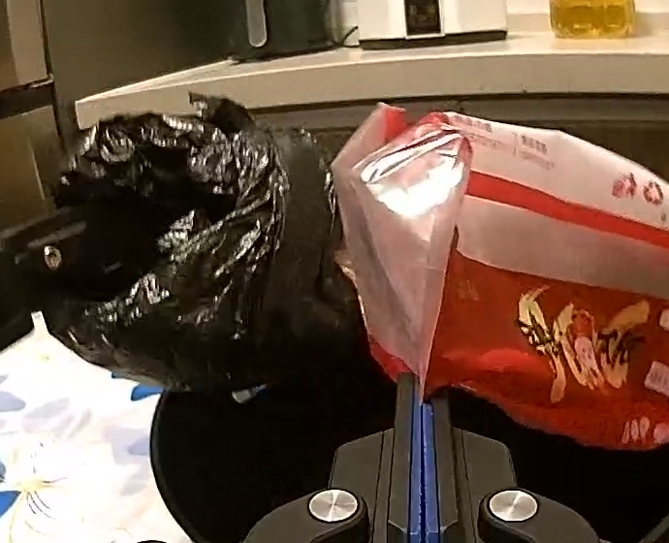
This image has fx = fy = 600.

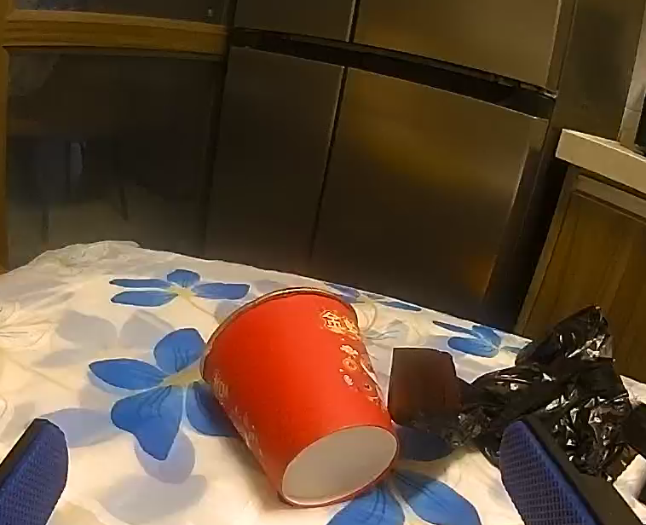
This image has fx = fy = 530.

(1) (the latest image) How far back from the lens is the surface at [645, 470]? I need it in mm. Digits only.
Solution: 272
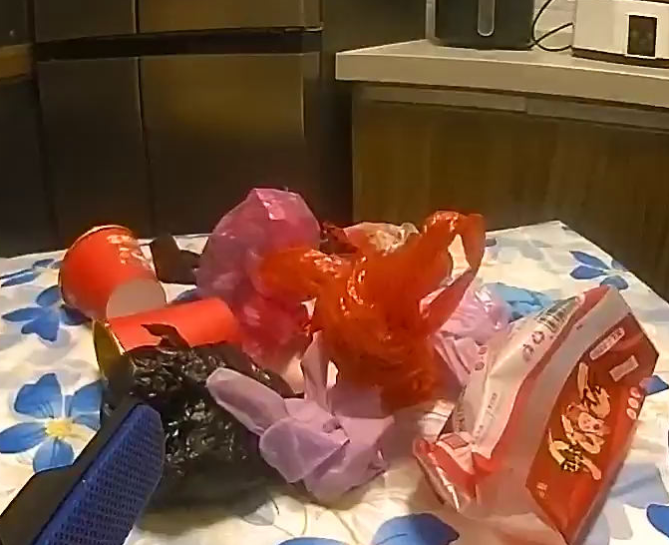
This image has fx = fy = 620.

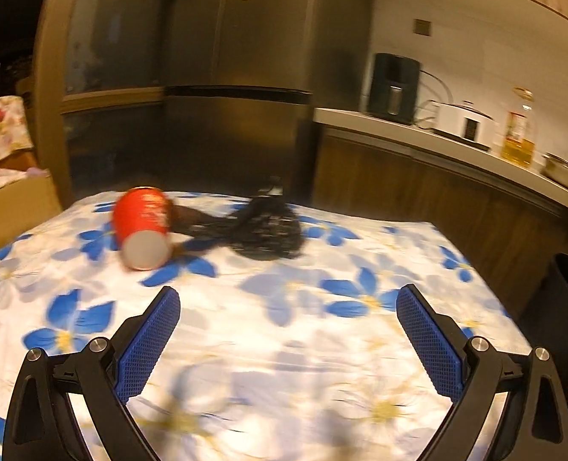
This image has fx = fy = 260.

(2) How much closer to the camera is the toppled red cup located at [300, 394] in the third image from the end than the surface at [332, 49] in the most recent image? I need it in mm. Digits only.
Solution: 564
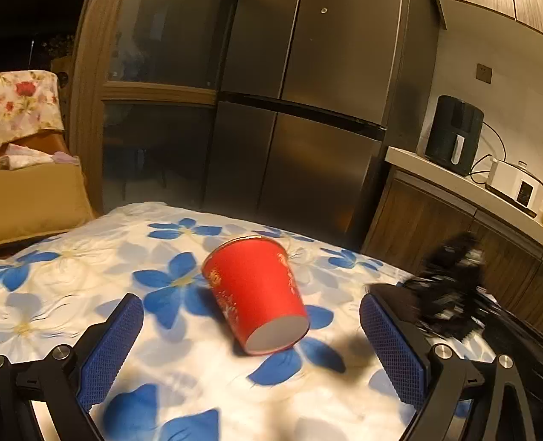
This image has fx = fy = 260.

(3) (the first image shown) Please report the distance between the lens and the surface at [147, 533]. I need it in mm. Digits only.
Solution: 275
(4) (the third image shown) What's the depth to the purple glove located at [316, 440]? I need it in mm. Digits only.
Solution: 296
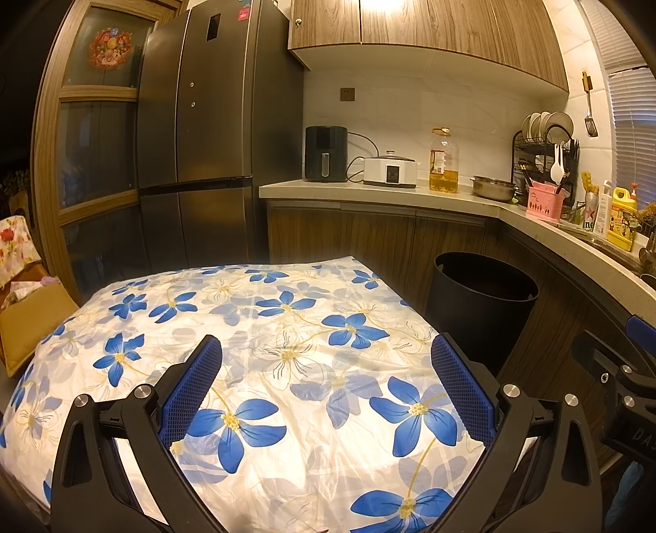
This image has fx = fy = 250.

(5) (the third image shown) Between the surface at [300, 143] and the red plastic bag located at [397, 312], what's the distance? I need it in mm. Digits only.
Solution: 772
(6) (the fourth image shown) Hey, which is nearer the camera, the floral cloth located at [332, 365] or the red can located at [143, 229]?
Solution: floral cloth
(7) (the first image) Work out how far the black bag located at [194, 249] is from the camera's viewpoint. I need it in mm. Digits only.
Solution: 152
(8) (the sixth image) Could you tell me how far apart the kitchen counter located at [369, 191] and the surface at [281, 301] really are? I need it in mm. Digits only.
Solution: 632
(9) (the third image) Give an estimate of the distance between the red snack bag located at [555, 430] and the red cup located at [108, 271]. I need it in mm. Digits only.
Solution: 331
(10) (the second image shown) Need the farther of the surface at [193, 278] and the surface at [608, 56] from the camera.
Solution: surface at [608, 56]
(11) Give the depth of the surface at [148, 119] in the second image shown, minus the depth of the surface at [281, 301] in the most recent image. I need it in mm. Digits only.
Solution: 665
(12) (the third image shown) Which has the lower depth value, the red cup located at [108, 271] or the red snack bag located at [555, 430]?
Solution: red snack bag
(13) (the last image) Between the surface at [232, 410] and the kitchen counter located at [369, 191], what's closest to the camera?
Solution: surface at [232, 410]
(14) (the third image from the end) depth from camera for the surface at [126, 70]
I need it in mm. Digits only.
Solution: 865
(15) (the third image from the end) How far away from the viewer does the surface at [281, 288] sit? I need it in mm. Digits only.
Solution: 261
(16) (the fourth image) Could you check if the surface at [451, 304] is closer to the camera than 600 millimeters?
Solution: Yes
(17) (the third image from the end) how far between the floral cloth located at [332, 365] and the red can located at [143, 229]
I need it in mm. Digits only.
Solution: 210
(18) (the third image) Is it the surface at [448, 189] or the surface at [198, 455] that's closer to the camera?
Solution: surface at [198, 455]
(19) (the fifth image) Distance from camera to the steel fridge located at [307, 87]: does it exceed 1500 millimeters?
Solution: No
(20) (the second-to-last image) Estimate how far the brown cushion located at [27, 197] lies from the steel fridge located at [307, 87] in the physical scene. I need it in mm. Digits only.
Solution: 871
